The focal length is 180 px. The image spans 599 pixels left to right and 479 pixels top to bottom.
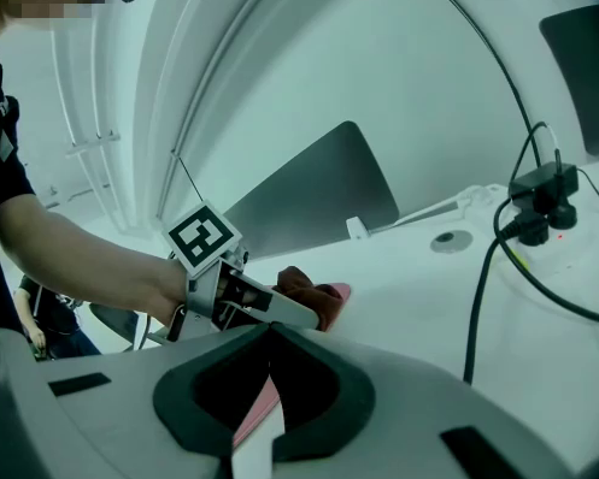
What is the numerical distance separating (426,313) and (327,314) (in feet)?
0.354

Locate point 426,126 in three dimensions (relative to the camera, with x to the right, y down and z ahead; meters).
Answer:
(0.379, -0.318, 0.435)

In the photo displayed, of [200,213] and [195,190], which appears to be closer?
[200,213]

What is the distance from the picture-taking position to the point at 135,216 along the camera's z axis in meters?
2.158

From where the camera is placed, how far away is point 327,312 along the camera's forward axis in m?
0.200

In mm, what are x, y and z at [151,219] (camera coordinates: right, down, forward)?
(-2327, -299, 2311)

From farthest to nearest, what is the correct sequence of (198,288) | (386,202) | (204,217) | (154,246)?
(154,246), (386,202), (204,217), (198,288)

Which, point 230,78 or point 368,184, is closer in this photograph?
point 368,184

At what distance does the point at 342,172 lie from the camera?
1.265ft

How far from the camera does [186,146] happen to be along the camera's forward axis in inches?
43.68

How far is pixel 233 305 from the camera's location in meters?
0.171

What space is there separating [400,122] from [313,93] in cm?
31.0

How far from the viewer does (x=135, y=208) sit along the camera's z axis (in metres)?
1.965

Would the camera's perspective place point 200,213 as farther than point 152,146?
No

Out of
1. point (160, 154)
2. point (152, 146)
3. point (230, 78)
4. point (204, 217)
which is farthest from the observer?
point (160, 154)

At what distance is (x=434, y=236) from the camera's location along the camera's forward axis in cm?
28.6

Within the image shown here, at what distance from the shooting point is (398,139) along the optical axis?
19.46 inches

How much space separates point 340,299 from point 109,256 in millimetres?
263

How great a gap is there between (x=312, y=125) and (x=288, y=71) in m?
0.235

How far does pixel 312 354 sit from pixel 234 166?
1.047 meters

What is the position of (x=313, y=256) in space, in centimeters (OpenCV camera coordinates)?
(3.9, 4.7, 48.9)

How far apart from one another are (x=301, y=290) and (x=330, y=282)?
0.143 meters

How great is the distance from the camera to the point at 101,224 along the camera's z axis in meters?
2.163
